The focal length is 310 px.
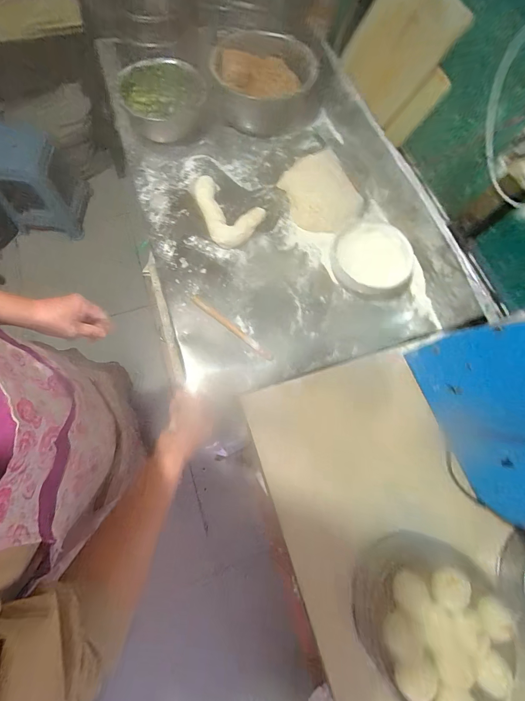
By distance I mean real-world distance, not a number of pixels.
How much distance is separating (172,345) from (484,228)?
30.49 inches

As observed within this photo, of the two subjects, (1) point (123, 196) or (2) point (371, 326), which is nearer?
(2) point (371, 326)

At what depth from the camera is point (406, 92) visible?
0.843 m

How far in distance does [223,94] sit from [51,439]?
3.054 ft

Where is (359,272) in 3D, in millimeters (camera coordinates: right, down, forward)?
(219, -192, 730)

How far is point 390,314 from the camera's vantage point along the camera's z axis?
0.785 m

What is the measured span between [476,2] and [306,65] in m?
0.388

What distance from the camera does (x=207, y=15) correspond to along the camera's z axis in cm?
80.1

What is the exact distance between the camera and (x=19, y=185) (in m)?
1.310

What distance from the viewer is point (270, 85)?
0.824 metres

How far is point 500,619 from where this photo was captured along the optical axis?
0.574m

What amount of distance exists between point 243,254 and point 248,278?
0.221ft

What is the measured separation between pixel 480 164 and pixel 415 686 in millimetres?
976

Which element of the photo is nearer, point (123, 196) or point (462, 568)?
point (462, 568)

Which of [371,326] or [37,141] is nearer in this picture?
[371,326]

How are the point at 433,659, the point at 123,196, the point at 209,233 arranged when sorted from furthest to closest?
the point at 123,196 → the point at 209,233 → the point at 433,659

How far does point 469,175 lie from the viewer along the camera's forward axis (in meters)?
0.746

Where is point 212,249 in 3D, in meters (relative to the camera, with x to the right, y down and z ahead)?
(-0.131, -0.257, 0.730)

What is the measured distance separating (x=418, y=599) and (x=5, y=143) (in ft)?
6.844

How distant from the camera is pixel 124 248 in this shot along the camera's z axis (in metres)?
1.658

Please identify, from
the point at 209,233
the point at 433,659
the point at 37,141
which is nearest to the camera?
the point at 433,659

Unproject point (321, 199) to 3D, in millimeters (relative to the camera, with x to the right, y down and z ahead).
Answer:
(142, -390, 764)

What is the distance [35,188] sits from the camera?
4.395 ft
